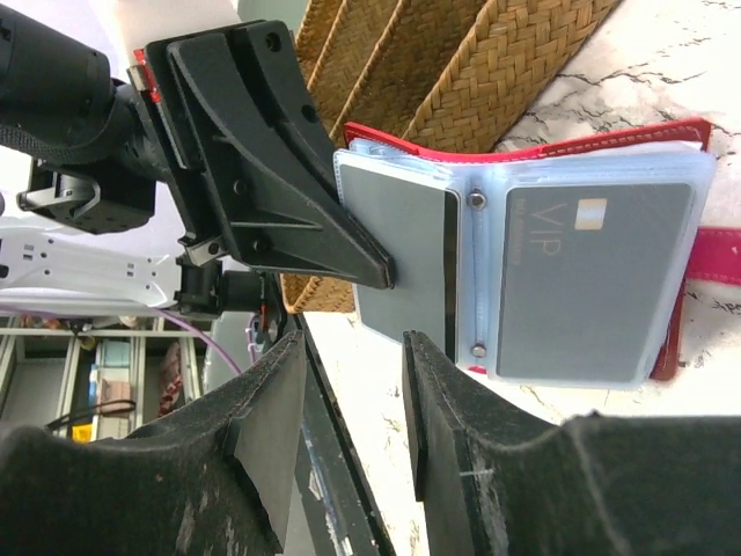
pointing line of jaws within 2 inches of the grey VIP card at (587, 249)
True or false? False.
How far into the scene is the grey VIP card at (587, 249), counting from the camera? 5.7 inches.
